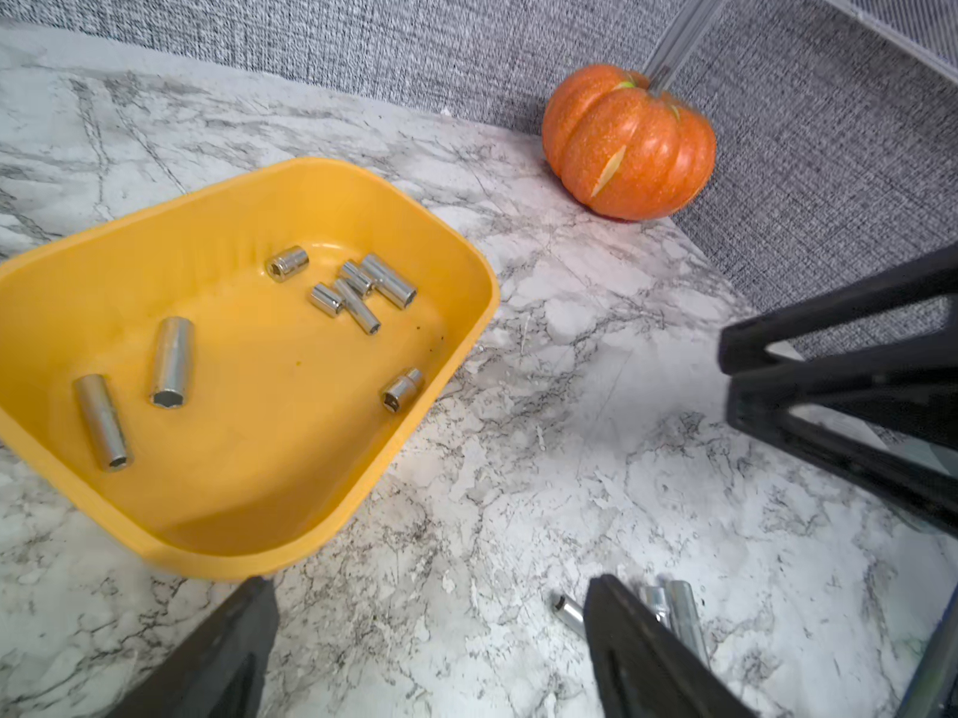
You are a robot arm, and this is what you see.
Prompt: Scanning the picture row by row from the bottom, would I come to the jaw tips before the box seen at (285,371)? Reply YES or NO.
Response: YES.

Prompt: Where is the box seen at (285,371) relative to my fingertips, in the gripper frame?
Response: Move the gripper 8.1cm to the left, 2.2cm down and 14.6cm forward.

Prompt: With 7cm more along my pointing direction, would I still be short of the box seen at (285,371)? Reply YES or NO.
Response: YES.

